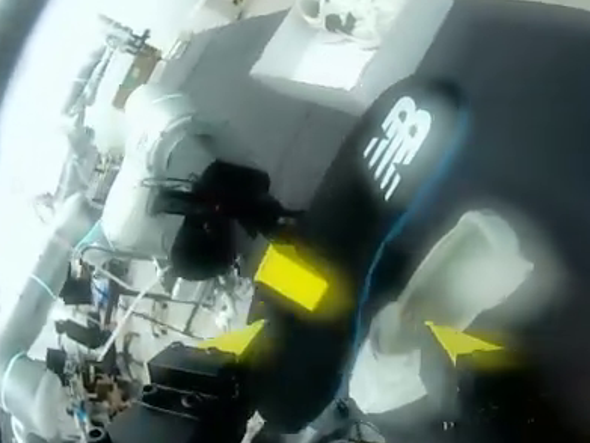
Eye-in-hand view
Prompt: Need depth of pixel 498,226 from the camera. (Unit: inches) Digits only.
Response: 9.5

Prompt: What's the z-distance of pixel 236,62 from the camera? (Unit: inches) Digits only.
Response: 42.3

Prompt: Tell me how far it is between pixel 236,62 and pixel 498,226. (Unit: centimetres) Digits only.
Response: 110.5

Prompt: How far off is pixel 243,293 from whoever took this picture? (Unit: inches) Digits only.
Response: 77.5

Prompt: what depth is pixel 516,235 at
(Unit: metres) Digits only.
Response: 0.303

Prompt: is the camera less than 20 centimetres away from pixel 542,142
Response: No.

